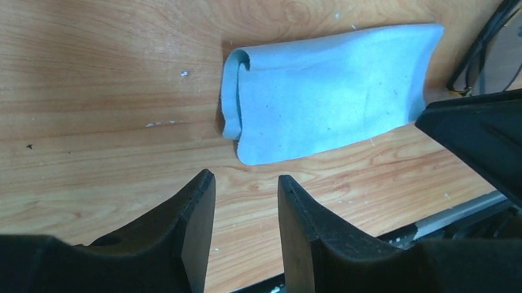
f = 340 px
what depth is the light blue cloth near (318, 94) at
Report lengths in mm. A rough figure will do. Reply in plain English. The light blue cloth sits about 184mm away.
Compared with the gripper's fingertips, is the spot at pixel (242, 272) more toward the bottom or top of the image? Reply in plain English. The spot at pixel (242, 272) is closer to the bottom edge than the gripper's fingertips.
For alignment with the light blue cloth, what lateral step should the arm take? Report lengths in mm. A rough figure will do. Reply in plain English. I'd say 38mm right.
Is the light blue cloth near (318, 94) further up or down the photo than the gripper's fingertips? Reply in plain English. The light blue cloth near (318, 94) is further up in the photo.
